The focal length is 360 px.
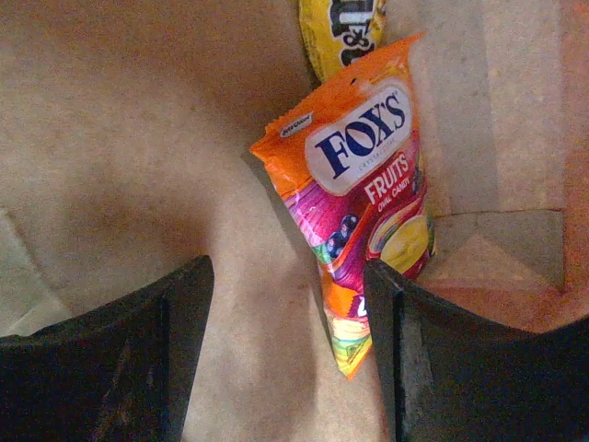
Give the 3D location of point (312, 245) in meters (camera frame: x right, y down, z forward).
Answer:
(0.005, 0.013, 0.181)

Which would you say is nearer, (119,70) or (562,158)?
(119,70)

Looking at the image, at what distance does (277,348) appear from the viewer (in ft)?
0.69

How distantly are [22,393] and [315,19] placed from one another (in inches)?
7.81

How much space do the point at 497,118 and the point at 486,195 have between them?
5.6cm

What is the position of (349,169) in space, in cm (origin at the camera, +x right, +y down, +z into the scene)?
(2.4, -2.5, 18.5)

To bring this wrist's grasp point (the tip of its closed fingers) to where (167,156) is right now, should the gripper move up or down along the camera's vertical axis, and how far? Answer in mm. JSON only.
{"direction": "up", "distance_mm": 41}

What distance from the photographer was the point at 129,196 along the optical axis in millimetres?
133

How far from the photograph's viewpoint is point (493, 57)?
210 millimetres

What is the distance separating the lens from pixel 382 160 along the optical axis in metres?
0.20

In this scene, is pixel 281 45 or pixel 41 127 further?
pixel 281 45

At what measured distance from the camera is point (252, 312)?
192 mm

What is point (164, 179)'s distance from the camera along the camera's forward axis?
14.2 centimetres

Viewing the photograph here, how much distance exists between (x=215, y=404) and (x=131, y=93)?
14.9 centimetres

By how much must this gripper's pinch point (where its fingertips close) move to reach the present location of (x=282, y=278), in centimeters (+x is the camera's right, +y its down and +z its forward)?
(-0.7, 1.7, 5.6)

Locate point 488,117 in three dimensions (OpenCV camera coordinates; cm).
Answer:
(11.8, -6.4, 22.8)

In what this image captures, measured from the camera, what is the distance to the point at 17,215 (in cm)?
11.0

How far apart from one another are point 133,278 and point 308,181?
85 mm

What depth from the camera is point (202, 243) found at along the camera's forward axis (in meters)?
0.16

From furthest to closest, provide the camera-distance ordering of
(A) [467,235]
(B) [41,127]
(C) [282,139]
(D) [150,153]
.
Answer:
(A) [467,235]
(C) [282,139]
(D) [150,153]
(B) [41,127]

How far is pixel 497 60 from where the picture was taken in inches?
8.27

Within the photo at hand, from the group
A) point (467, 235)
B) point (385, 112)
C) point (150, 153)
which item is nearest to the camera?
point (150, 153)

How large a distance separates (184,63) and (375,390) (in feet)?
0.91

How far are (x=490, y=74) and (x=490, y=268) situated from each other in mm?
148

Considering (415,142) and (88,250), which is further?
(415,142)

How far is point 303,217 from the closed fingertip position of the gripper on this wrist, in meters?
0.03

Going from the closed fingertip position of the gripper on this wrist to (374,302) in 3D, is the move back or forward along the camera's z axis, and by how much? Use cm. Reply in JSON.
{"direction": "back", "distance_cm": 2.5}
